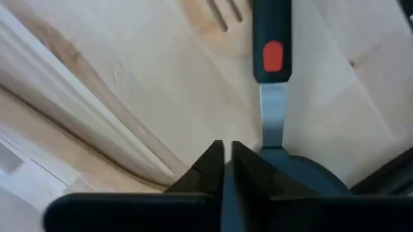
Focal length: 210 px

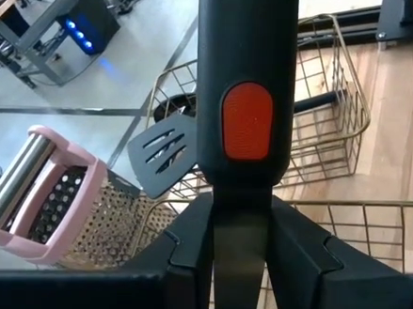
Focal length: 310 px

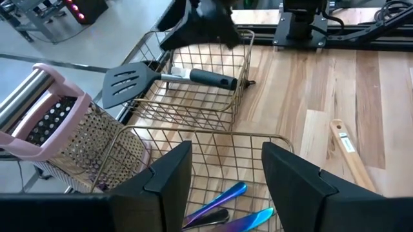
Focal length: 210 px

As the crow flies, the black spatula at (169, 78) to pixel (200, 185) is 23.0 cm.
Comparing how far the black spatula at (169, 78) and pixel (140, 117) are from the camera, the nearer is the black spatula at (169, 78).
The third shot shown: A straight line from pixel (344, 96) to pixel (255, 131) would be 21.4 cm long.
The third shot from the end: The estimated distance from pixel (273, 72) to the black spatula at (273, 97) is 2.0 cm.
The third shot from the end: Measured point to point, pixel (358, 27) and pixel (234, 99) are 11.6 cm apart.
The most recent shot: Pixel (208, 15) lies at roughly 23.2 cm from the camera.
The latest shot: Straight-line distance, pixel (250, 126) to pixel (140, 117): 28.2 cm.
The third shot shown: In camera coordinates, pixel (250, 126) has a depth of 45.8 cm.
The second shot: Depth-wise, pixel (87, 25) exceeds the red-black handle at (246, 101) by 308.7 cm.
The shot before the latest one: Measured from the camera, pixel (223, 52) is 7.8 cm away.
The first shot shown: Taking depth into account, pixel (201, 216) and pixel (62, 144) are 18.5 cm apart.
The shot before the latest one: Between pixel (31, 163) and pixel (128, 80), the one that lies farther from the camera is pixel (128, 80).
